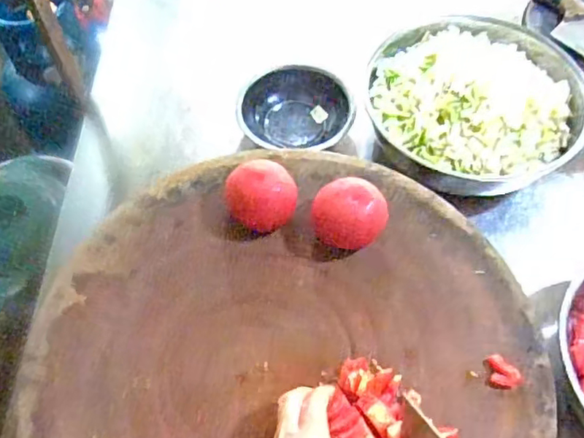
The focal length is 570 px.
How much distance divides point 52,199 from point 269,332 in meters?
0.46

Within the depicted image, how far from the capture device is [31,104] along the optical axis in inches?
47.04

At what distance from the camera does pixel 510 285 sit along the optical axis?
555 millimetres

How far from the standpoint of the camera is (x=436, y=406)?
51.7 centimetres

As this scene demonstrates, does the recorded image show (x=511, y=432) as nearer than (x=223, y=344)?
Yes

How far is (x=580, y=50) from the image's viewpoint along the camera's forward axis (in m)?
0.77

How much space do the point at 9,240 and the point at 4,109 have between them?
47.1 cm

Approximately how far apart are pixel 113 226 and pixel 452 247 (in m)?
0.35

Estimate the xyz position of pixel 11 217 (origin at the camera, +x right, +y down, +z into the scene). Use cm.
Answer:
(-41.3, -0.3, 82.0)

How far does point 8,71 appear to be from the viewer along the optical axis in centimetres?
114.7

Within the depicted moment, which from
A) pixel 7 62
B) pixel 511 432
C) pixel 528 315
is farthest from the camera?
pixel 7 62

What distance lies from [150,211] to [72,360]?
171 millimetres

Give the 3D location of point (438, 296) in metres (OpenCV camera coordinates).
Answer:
(0.143, 0.076, 0.565)

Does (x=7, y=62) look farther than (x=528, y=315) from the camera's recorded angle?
Yes

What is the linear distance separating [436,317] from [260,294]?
0.17m

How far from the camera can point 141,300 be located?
0.56 metres

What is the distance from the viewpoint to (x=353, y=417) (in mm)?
487

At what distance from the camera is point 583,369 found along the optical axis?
571 mm

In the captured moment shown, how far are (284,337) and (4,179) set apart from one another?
1.763 feet

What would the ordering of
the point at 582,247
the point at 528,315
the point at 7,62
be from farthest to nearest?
the point at 7,62 → the point at 582,247 → the point at 528,315

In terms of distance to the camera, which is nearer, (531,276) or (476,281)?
(476,281)

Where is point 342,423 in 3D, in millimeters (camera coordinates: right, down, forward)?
(43, 173, 484)

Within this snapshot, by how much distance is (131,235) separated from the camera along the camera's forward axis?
588mm
